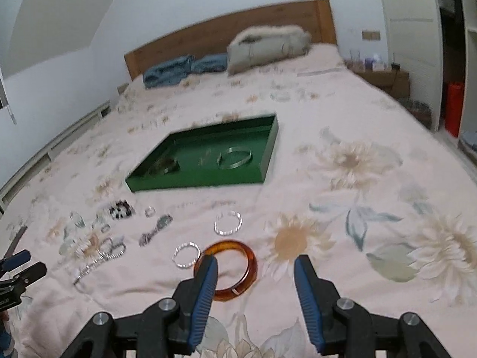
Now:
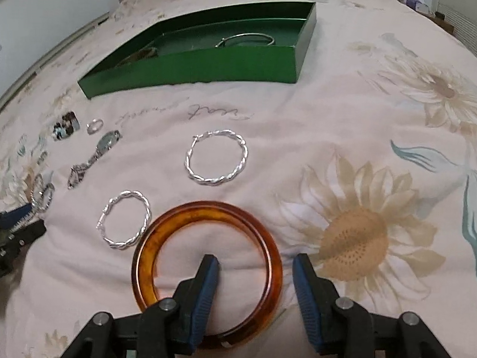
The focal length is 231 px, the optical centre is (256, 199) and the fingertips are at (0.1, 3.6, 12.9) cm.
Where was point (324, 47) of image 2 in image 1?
[281, 153]
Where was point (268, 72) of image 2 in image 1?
[249, 179]
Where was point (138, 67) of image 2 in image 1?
[171, 176]
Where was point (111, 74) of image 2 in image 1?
[150, 178]
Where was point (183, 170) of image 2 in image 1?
[213, 231]
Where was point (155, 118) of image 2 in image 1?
[192, 208]
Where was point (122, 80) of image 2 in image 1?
[160, 183]
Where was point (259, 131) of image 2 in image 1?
[246, 210]
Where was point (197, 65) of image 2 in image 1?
[210, 177]
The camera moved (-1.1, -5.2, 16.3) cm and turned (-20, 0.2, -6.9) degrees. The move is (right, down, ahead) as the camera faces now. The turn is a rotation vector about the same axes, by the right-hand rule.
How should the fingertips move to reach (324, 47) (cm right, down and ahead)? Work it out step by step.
In image 1: (281, 153)
Lens distortion: too large to triangulate
Depth by eye ≈ 19.8 cm
Right of the camera ≈ 7.2 cm
Down from the camera ≈ -16.0 cm
From the fingertips = (right, down, depth) - fingertips = (7.2, -16.0, 19.8) - (0.1, 3.6, 12.9) = (7.1, -19.6, 6.9) cm
Is that point where the fingertips would close? no
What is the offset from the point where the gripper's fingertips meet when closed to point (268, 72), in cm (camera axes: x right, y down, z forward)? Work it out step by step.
In image 1: (249, 179)
Lens distortion: too large to triangulate
Depth by eye ≈ 16.7 cm
Right of the camera ≈ 1.0 cm
Down from the camera ≈ -10.3 cm
From the fingertips = (right, down, depth) - fingertips = (1.0, -10.3, 16.7) - (0.1, 3.6, 12.9) = (0.9, -13.9, 3.8) cm
Is that point where the fingertips would close? no
